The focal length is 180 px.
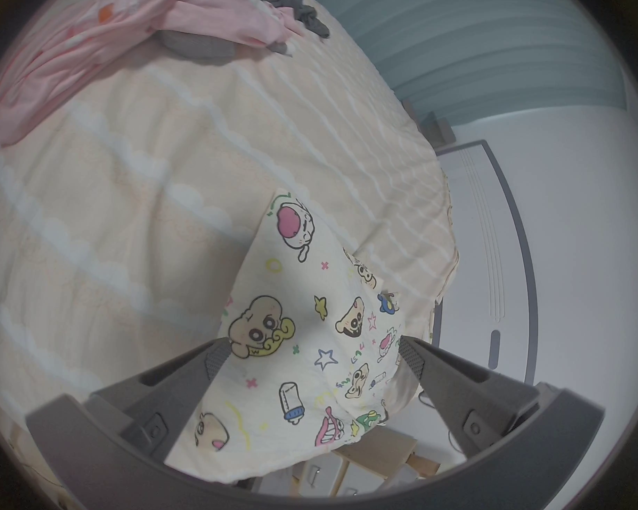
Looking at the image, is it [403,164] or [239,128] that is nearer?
[239,128]

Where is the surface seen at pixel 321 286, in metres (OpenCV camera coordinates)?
(0.003, 0.028, 0.157)

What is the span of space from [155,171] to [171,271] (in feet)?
0.24

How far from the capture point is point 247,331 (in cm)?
10.9

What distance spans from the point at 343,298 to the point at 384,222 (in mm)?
227

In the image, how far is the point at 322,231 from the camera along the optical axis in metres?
0.17

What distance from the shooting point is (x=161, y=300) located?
0.09 metres

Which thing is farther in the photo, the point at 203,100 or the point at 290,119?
the point at 290,119

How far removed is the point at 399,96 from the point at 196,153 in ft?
5.31

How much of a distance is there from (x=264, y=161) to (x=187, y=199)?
0.08 m

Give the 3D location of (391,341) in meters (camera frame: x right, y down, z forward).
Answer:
(0.111, 0.131, 0.248)

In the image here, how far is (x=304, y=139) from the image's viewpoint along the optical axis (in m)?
0.21

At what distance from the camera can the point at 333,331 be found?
0.16 m

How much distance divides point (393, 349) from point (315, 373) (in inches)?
6.90

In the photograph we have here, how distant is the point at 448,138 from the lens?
38.80 inches

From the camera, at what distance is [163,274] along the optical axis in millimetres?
94

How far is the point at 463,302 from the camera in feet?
2.17

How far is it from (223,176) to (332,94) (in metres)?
0.30

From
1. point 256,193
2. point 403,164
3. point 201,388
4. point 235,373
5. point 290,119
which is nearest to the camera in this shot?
point 201,388

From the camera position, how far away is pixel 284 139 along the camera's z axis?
0.602 ft

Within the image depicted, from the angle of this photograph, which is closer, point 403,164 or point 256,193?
point 256,193

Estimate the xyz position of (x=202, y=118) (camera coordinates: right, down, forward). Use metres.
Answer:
(-0.101, -0.120, 0.115)

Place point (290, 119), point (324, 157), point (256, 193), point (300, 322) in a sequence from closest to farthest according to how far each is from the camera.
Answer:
point (300, 322) < point (256, 193) < point (290, 119) < point (324, 157)
